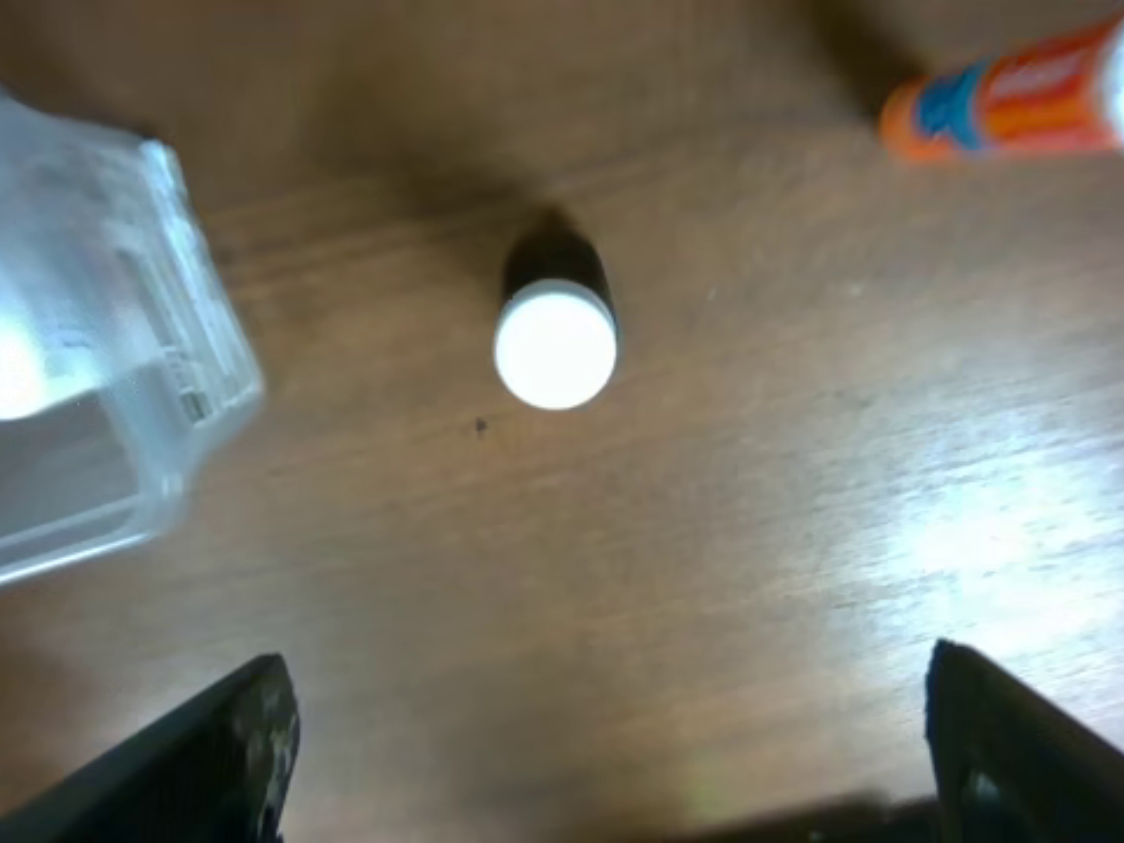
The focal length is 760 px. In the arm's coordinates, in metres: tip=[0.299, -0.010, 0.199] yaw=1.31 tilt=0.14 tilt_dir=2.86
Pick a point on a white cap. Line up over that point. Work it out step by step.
White cap: pixel (558, 336)
Spot straight below the gripper: (582, 354)
Offset right in the picture ≈ -0.006 m
Offset up in the picture ≈ 0.027 m
Picture right, in the arm's axes = (cos(yaw), sin(yaw)) = (cos(1.31), sin(1.31)) = (0.258, 0.966)
Picture up, in the arm's axes = (-sin(yaw), cos(yaw)) = (-0.966, 0.258)
Move = offset right * picture right + offset up * picture up = -0.006 * (0.258, 0.966) + 0.027 * (-0.966, 0.258) = (-0.028, 0.001) m
New position = tip + move = (0.299, -0.010) + (-0.028, 0.001) = (0.271, -0.009) m
Distance to move = sqrt((-0.028)^2 + 0.001^2) = 0.028 m
Lined up before the move (within 0.02 m)? 0.028 >= 0.02, so no
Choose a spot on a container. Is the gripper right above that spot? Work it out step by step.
Container: pixel (50, 373)
Spot straight below the gripper: (582, 354)
Offset right in the picture ≈ -0.147 m
Offset up in the picture ≈ 0.012 m (measured in the arm's xy plane; from this camera angle, the point appears below the landing spot)
Picture right, in the arm's axes = (cos(yaw), sin(yaw)) = (cos(1.31), sin(1.31)) = (0.258, 0.966)
Picture up, in the arm's axes = (-sin(yaw), cos(yaw)) = (-0.966, 0.258)
Move = offset right * picture right + offset up * picture up = -0.147 * (0.258, 0.966) + 0.012 * (-0.966, 0.258) = (-0.050, -0.139) m
New position = tip + move = (0.299, -0.010) + (-0.050, -0.139) = (0.249, -0.149) m
Distance to move = sqrt((-0.050)^2 + (-0.139)^2) = 0.148 m
Lined up (within 0.02 m)? 0.148 >= 0.02, so no
